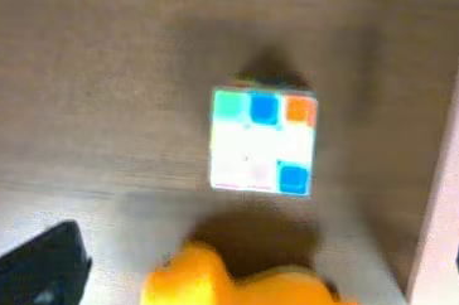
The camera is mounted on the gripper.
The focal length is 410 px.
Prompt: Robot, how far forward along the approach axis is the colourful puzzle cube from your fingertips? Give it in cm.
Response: Approximately 12.5 cm.

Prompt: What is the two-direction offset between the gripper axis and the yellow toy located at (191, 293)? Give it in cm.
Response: The gripper should go 5.2 cm left and 14.3 cm down.

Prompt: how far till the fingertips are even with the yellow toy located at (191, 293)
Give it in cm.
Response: 9.9 cm more.

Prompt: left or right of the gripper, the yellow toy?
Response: My answer: left.

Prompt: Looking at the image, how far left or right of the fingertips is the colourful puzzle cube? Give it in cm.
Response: It comes to 0.7 cm left.

